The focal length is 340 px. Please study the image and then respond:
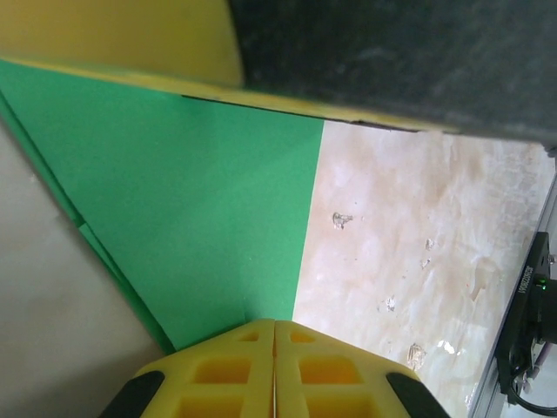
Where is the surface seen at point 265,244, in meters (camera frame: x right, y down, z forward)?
(-0.002, 0.009, 0.097)

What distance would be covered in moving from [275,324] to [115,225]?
4.5cm

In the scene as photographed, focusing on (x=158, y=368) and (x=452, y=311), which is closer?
(x=158, y=368)

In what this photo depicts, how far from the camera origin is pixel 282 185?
10.1 centimetres

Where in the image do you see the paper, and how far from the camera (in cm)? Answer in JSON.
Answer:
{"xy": [200, 209], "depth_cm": 8.2}

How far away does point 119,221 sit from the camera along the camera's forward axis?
0.069 m

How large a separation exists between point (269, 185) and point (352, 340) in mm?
74

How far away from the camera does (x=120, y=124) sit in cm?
6.8

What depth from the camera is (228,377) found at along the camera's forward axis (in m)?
0.073

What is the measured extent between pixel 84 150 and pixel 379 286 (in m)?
0.122

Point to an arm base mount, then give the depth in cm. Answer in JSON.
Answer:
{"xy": [531, 305], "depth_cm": 32.6}

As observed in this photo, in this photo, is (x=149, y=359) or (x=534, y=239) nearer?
(x=149, y=359)

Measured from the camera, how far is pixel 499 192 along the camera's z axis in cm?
27.4

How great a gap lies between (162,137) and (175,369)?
1.88 inches

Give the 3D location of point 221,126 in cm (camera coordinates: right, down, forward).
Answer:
(-1.3, -2.1, 8.5)

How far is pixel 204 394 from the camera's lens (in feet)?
0.191

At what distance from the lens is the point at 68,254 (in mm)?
64

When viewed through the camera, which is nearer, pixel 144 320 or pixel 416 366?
pixel 144 320

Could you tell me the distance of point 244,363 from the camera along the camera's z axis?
71mm
